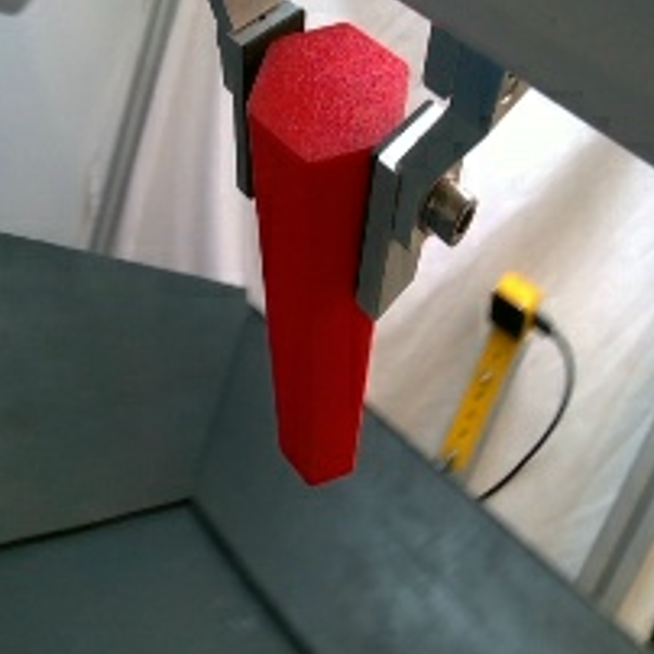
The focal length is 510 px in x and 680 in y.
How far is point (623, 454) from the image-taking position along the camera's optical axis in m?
0.566

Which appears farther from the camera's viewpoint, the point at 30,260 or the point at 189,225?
the point at 189,225

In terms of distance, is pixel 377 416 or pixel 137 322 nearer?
pixel 137 322

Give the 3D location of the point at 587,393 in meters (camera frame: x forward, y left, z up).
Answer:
(0.587, -0.290, -0.056)

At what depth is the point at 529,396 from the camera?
0.622m

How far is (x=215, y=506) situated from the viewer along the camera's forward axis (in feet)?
1.824

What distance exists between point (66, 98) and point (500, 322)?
82.1cm

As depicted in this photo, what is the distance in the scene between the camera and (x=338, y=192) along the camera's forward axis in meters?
0.118

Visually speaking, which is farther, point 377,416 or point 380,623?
point 377,416

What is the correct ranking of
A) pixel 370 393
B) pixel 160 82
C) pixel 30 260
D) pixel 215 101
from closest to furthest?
pixel 30 260
pixel 370 393
pixel 215 101
pixel 160 82

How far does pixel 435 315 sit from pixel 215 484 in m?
0.316

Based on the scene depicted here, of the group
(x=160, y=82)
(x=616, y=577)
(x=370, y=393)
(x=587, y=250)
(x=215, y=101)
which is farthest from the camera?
(x=160, y=82)

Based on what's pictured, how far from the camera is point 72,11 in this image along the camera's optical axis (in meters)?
0.873

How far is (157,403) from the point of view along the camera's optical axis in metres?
0.548

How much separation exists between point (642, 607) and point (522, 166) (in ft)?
1.237

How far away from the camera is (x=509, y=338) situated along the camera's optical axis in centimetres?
58.3

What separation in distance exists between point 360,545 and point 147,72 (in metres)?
0.774

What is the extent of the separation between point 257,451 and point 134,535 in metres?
0.154

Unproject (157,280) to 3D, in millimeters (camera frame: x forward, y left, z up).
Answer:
(580, 199, 41)

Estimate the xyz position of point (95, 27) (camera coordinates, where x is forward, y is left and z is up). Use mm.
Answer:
(912, 433, 421)

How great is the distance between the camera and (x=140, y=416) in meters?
0.527

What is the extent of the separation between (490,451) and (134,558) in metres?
0.422

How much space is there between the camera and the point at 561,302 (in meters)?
0.603
